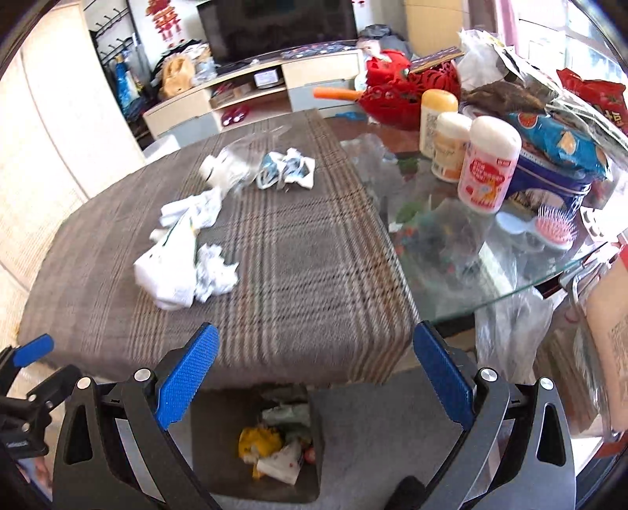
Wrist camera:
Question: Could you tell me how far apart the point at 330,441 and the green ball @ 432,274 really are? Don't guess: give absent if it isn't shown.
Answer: absent

Question: is there a red basket here
(Y/N)
Answer: Y

Question: distance camera the point at 221,108
Answer: 1353 millimeters

